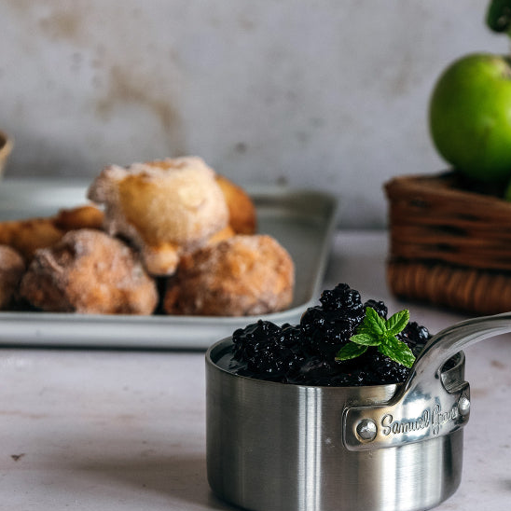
Q: In this image, which is closer: the stainless steel saucepan or the fried doughnut at x=89, y=277?
A: The stainless steel saucepan
Q: How far does the fried doughnut at x=89, y=277 extend at its longest?
A: 69 mm
Q: How much distance separates the camera from the pile of blackberry at x=321, y=345?
A: 594 mm
Q: Measure the straight-line distance from the mint sprig at x=379, y=338 to the pile of blackberry at x=321, y=345.
A: 26 mm
Q: Now find how far the fried doughnut at x=89, y=277 is from the stainless steel saucepan at x=354, y=430.
A: 282 mm
